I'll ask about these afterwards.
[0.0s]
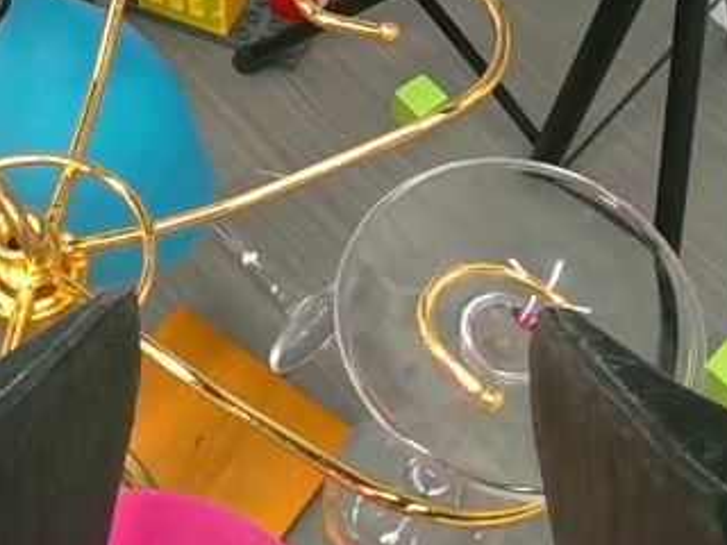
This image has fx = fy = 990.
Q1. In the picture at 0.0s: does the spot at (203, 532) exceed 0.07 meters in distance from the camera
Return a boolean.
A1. True

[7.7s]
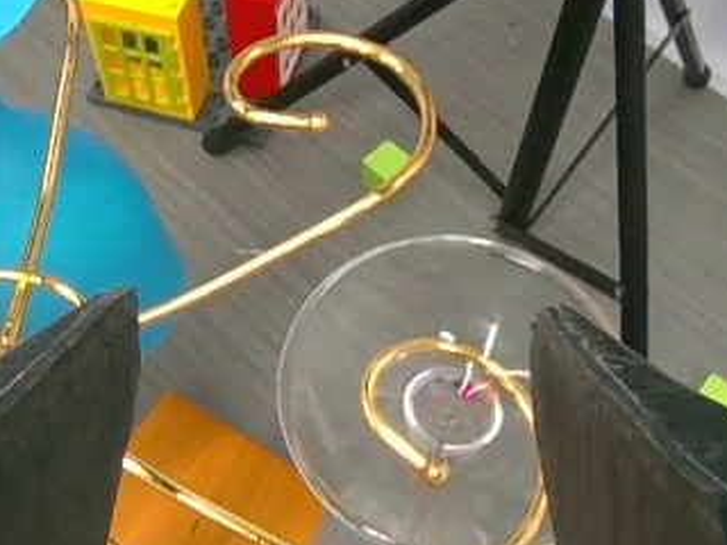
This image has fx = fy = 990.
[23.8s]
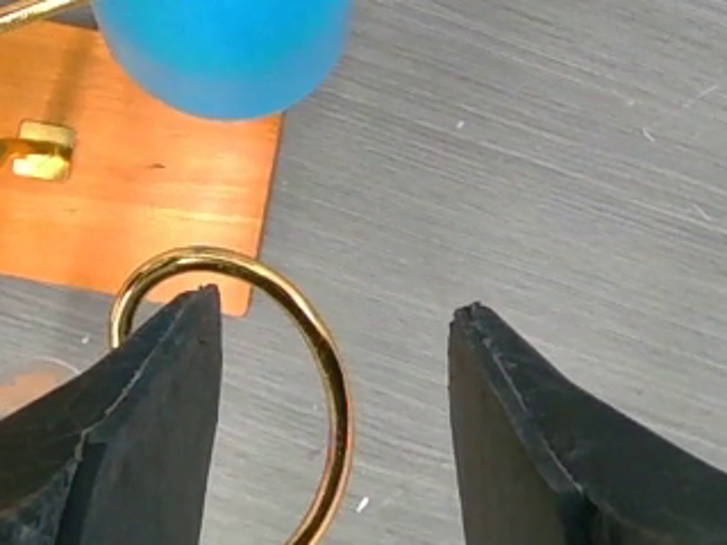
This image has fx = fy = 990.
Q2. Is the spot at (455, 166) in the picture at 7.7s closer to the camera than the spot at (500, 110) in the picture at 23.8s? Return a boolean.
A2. False

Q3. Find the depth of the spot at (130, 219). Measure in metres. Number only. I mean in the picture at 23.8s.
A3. 0.459

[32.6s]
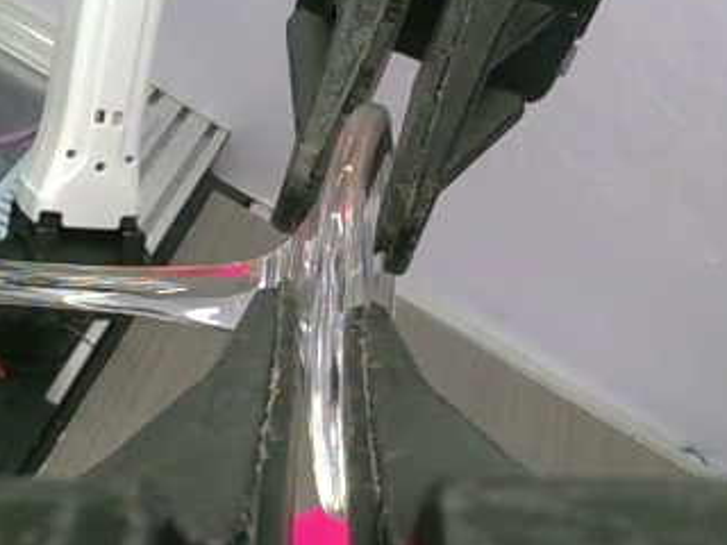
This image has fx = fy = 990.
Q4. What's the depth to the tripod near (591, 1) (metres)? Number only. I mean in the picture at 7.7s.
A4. 0.435

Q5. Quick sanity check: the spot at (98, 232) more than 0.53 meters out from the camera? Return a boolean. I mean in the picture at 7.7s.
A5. False

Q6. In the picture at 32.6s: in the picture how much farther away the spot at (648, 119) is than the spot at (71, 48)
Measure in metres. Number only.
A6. 0.268

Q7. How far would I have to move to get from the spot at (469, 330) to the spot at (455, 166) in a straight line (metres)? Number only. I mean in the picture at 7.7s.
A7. 0.446

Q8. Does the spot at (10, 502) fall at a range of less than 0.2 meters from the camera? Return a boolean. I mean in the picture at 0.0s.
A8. True

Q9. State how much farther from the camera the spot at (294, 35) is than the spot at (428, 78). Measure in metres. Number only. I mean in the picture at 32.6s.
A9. 0.053

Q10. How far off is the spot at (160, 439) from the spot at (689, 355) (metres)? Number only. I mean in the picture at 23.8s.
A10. 0.445

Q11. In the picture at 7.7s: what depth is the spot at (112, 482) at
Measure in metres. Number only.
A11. 0.137

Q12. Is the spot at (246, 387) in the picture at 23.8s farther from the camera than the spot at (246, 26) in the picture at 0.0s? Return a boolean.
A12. False

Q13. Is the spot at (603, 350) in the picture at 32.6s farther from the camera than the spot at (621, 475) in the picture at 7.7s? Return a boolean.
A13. True

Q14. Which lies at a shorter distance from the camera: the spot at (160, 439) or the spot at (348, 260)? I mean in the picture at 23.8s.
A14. spot at (160, 439)

